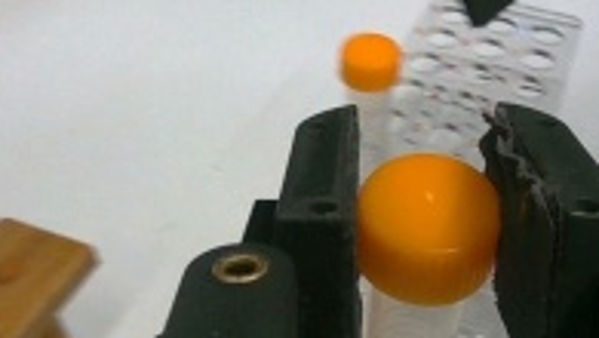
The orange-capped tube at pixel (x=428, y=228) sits 0.081 metres from the camera.
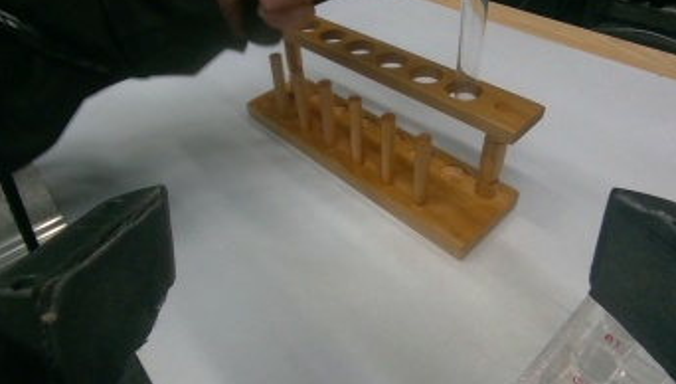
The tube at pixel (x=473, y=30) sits 0.237 metres from the camera.
